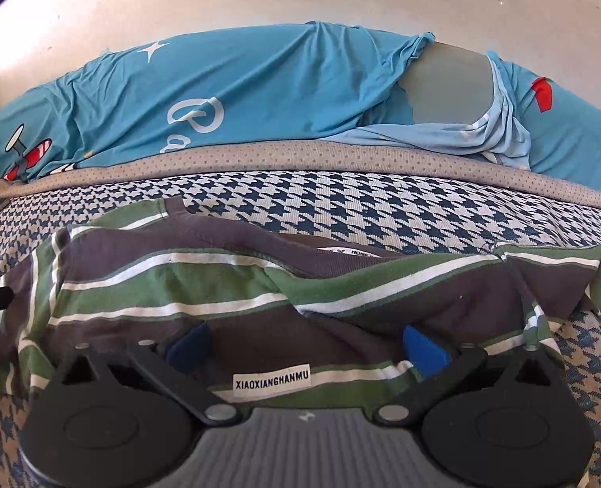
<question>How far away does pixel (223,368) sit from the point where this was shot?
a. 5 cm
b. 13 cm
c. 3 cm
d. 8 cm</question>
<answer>b. 13 cm</answer>
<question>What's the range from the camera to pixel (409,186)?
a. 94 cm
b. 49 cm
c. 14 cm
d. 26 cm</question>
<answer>d. 26 cm</answer>
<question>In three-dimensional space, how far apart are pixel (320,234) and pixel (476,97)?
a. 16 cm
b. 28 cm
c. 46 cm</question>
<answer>b. 28 cm</answer>
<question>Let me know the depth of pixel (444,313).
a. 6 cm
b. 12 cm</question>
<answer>b. 12 cm</answer>
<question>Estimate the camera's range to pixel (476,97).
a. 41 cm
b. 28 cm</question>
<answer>b. 28 cm</answer>
